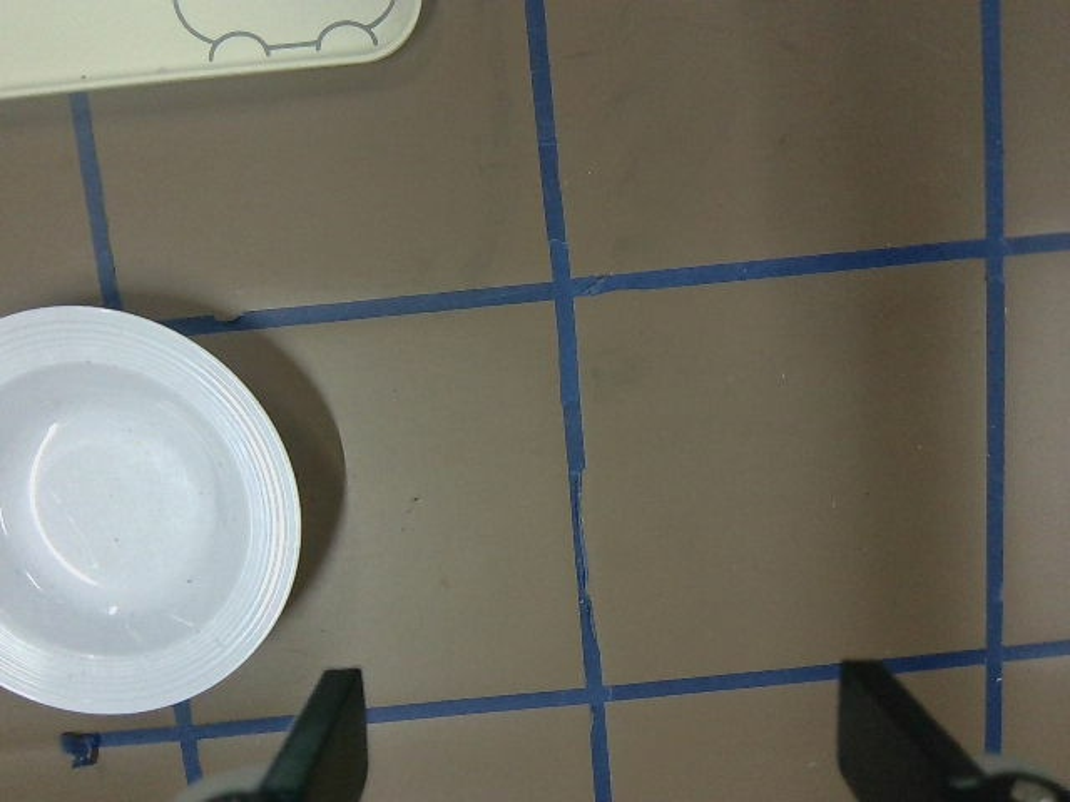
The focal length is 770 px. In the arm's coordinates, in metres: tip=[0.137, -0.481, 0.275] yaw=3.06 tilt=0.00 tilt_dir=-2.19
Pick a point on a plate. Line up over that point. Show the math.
Plate: pixel (151, 510)
Where the gripper would land: (561, 458)
Gap right in the image: about -0.231 m
Gap up in the image: about -0.026 m
Image right, in the arm's axes = (cos(yaw), sin(yaw)) = (cos(3.06), sin(3.06)) = (-0.997, 0.082)
Image up, in the arm's axes = (-sin(yaw), cos(yaw)) = (-0.082, -0.997)
Move = gap right * image right + gap up * image up = -0.231 * (-0.997, 0.082) + (-0.026) * (-0.082, -0.997) = (0.232, 0.007) m
Goal = tip + move = (0.137, -0.481) + (0.232, 0.007) = (0.369, -0.474) m
Length of the move = sqrt(0.232^2 + 0.007^2) = 0.232 m
Lined up before the move (within 0.02 m)? 0.232 >= 0.02, so no
